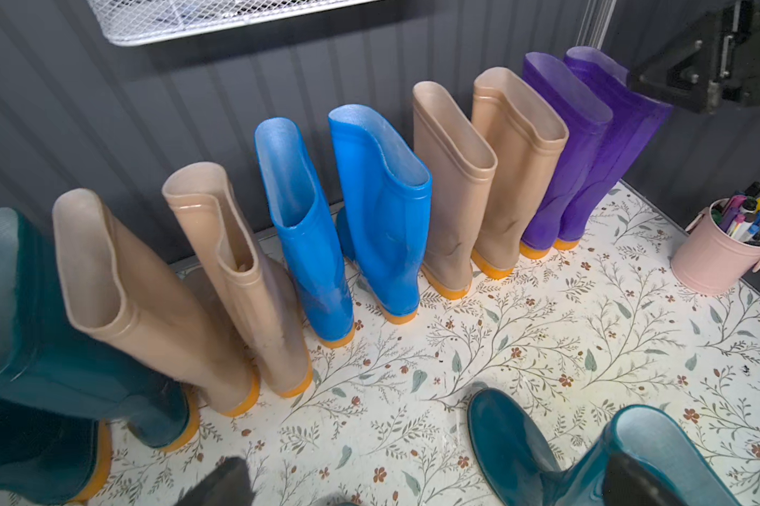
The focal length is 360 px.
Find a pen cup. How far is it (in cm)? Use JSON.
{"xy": [712, 259], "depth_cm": 55.2}
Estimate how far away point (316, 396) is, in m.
0.50
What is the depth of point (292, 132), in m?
0.39
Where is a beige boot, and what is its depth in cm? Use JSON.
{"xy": [131, 304], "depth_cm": 27.6}
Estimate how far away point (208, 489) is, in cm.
8.0
